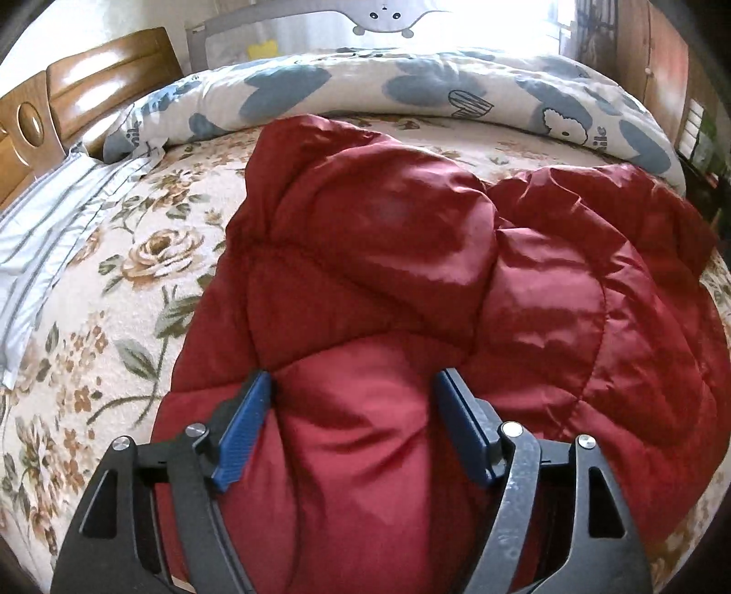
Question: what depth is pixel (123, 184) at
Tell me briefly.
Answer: From the viewpoint of this photo, pixel (123, 184) is 471 mm away.

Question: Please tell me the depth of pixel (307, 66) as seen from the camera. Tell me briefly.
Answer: The estimated depth of pixel (307, 66) from the camera is 487 mm.

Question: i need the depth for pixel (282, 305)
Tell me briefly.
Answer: From the lens, pixel (282, 305) is about 134 mm away.

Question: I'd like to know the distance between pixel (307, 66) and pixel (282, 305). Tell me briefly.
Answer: The direct distance between pixel (307, 66) and pixel (282, 305) works out to 658 mm.

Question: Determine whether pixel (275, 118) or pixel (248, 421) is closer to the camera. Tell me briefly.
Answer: The nearer to the camera, of pixel (275, 118) and pixel (248, 421), is pixel (248, 421).

